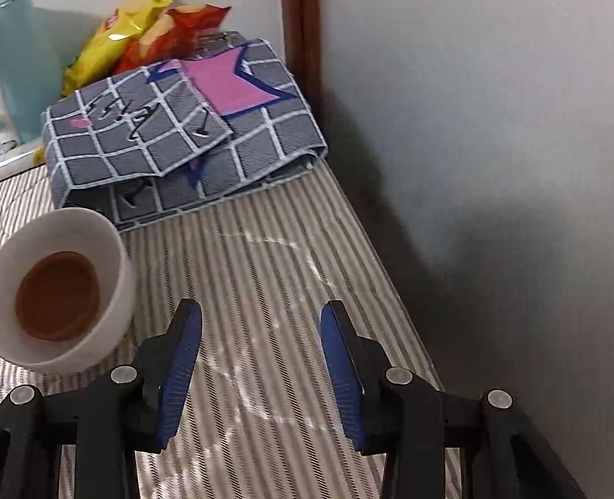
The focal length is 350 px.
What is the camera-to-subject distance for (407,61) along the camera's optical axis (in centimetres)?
32.1

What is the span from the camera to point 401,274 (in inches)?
19.42

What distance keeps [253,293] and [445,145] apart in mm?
233

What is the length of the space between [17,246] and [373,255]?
27.6 centimetres

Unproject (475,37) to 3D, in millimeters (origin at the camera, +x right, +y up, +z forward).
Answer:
(143, 164, 219)

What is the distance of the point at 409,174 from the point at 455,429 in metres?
0.366

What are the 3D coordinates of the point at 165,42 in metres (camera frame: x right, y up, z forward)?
(-0.140, 0.212, 0.291)

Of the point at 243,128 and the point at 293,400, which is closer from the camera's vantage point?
the point at 293,400

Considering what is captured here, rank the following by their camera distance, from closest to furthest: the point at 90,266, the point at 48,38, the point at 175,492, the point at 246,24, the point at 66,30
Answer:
the point at 175,492, the point at 90,266, the point at 48,38, the point at 66,30, the point at 246,24

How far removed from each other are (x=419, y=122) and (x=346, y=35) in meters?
0.180

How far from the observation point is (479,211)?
30.1 cm

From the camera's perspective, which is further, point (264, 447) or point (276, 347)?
point (276, 347)

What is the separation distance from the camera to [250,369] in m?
0.213

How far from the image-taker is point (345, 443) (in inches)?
7.37

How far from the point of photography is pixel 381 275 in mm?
260

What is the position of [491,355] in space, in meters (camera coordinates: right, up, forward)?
(0.201, -0.116, 0.328)

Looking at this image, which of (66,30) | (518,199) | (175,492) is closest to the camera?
(175,492)

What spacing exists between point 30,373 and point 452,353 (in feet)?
1.458

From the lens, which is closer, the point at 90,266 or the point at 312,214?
the point at 90,266

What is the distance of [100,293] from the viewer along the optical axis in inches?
8.11

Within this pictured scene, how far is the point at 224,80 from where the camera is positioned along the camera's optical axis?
11.96 inches

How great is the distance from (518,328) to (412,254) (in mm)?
196

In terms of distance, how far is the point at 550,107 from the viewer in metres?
0.182
